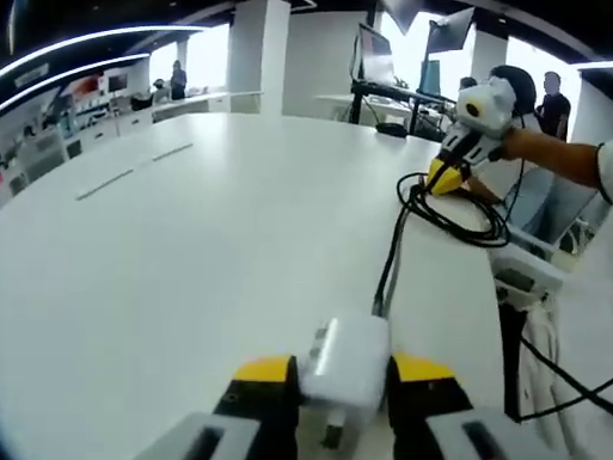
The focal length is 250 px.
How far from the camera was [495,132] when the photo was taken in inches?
9.97

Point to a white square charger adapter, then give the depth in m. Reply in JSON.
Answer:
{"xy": [347, 365], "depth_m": 0.090}

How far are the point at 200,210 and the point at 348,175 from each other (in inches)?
8.55

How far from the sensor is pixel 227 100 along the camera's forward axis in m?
2.858

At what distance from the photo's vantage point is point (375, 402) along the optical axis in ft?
0.250

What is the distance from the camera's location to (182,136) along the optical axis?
60.3 cm

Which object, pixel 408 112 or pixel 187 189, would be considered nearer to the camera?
pixel 187 189

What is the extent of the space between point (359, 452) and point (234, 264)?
6.28 inches

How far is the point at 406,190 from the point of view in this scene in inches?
13.15

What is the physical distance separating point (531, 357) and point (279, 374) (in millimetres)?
326

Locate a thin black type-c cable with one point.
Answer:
(388, 268)

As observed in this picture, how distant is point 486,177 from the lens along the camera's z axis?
651mm

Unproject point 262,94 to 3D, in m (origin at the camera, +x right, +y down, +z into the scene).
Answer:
(-0.819, -2.316, 3.863)

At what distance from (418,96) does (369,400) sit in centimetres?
100.4

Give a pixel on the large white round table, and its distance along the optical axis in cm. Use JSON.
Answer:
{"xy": [166, 265], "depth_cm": 19.2}

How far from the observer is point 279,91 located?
4.152 m

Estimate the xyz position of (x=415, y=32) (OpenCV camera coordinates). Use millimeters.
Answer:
(1604, -3234, 2848)

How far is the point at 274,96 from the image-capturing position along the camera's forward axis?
410.3cm

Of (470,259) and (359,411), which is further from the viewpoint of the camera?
(470,259)

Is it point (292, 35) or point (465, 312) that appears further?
point (292, 35)
